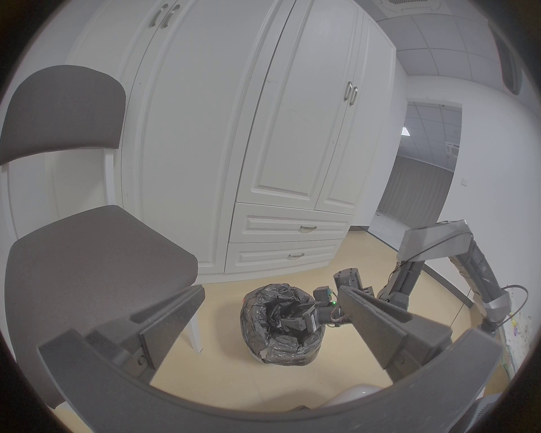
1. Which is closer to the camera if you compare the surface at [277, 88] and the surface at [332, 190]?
The surface at [277, 88]
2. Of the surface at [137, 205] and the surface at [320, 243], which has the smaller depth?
The surface at [137, 205]
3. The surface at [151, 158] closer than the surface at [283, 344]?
Nope
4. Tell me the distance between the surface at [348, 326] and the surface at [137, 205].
About 106.0 centimetres
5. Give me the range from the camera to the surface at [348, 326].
About 58.6 centimetres
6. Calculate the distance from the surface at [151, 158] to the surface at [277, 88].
About 46.8 centimetres
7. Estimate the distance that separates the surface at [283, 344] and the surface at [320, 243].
About 67.0 centimetres
